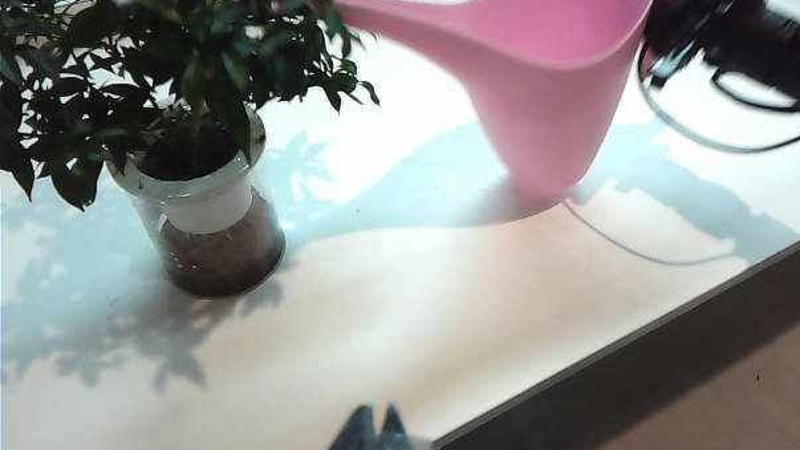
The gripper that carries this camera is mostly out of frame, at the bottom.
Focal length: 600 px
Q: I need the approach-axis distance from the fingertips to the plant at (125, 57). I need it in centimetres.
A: 25.5 cm
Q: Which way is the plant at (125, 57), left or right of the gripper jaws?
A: left
